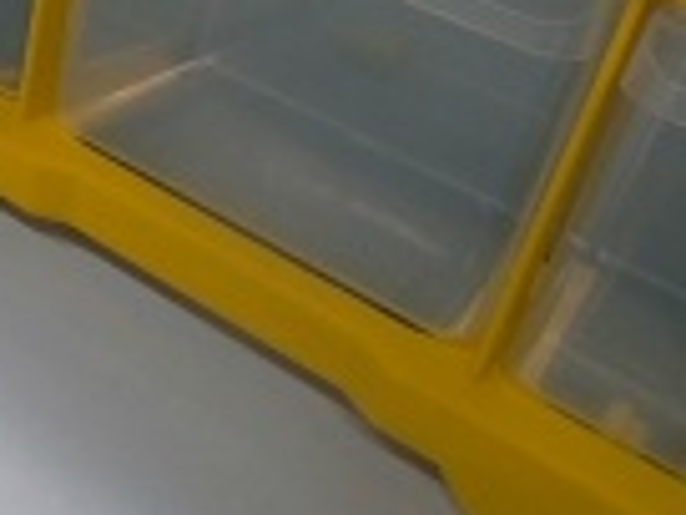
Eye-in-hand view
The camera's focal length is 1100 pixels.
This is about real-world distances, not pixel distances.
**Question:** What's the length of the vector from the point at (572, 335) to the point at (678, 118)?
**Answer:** roughly 0.052 m

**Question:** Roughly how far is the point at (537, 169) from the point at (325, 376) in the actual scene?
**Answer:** They're about 0.062 m apart.

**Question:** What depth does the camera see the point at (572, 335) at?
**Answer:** Roughly 0.216 m.

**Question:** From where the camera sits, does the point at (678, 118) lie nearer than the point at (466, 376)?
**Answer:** Yes.

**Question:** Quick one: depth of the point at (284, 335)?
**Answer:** Close to 0.235 m.

